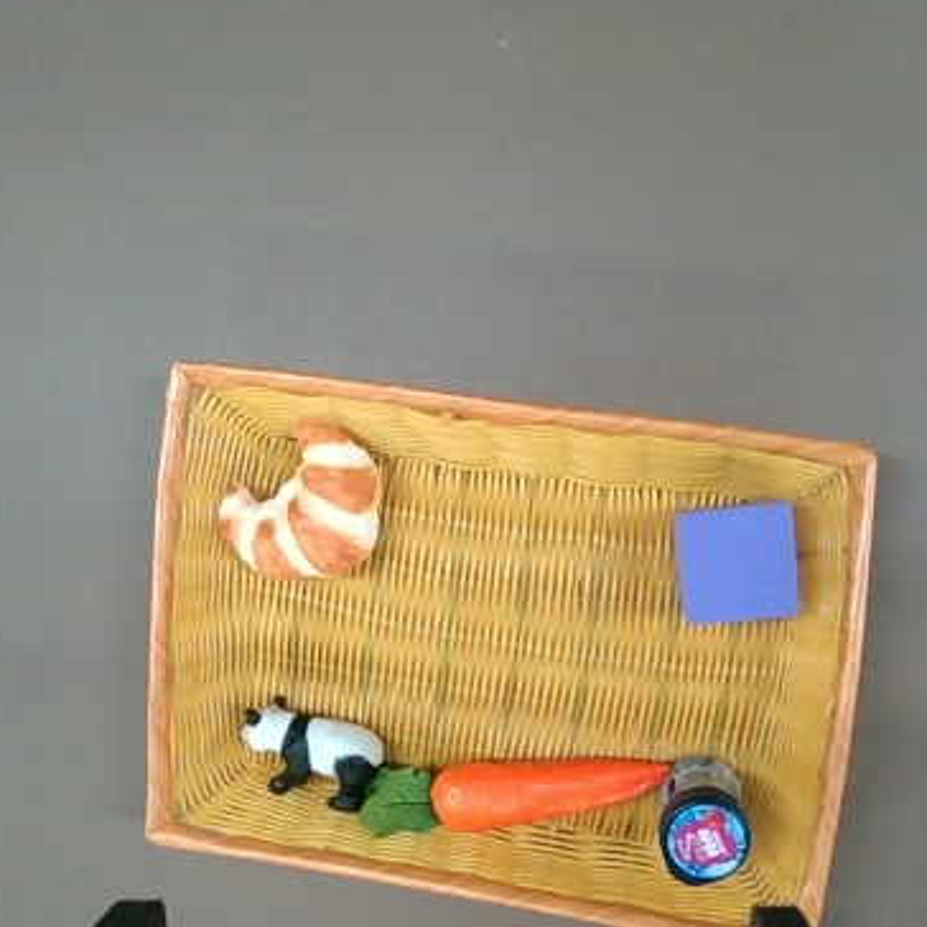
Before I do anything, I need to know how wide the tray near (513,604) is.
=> About 27.8 cm
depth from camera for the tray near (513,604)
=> About 60.5 cm
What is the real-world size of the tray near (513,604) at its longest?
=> About 39.8 cm
